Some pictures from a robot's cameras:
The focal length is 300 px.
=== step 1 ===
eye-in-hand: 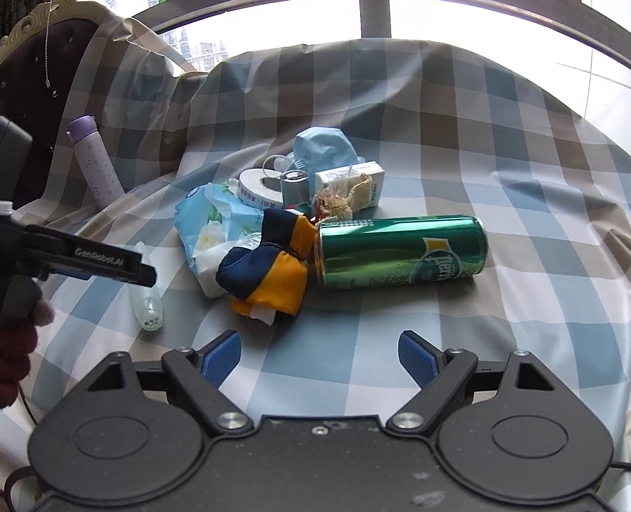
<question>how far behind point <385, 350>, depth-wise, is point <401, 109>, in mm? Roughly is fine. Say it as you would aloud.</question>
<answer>two hundred nineteen millimetres</answer>
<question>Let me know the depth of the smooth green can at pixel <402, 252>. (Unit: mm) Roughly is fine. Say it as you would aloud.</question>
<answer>two hundred twenty-one millimetres</answer>
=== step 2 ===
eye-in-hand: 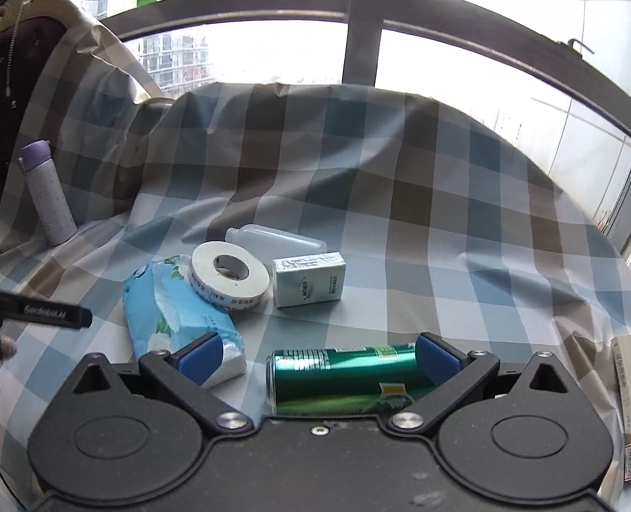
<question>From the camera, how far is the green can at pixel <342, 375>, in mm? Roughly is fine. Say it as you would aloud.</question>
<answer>two hundred ten millimetres</answer>
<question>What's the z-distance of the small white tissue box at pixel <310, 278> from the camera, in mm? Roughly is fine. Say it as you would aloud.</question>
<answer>three hundred six millimetres</answer>
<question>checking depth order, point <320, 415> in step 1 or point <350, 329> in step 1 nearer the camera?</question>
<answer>point <320, 415> in step 1</answer>
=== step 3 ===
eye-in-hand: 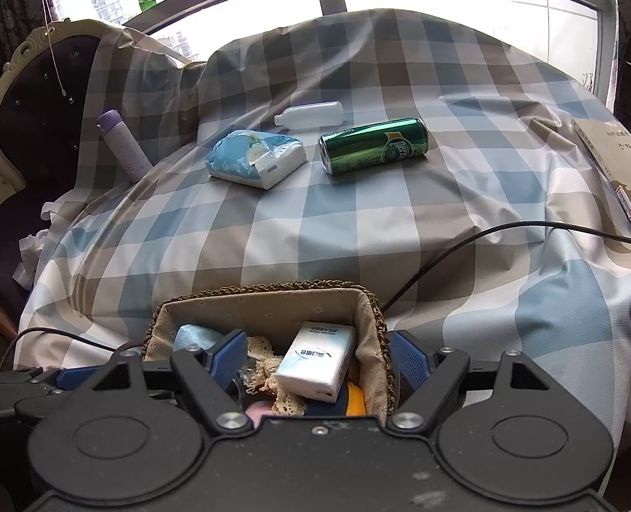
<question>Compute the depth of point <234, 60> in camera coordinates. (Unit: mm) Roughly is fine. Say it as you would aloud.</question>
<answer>five hundred seventy-eight millimetres</answer>
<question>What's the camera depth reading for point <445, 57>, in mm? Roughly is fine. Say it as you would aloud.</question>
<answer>five hundred seven millimetres</answer>
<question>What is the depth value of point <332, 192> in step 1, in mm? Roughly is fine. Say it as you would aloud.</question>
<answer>two hundred seventy-four millimetres</answer>
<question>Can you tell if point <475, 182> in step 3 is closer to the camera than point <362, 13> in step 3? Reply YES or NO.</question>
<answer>YES</answer>
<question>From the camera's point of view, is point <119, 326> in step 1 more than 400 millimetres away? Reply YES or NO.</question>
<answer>NO</answer>
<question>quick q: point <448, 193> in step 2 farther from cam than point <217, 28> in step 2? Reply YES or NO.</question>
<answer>NO</answer>
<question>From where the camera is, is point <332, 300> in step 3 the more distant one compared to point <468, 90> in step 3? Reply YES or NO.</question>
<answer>NO</answer>
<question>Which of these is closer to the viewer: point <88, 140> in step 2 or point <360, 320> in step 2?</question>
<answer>point <360, 320> in step 2</answer>
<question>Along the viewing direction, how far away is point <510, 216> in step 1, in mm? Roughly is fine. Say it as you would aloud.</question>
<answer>three hundred thirteen millimetres</answer>
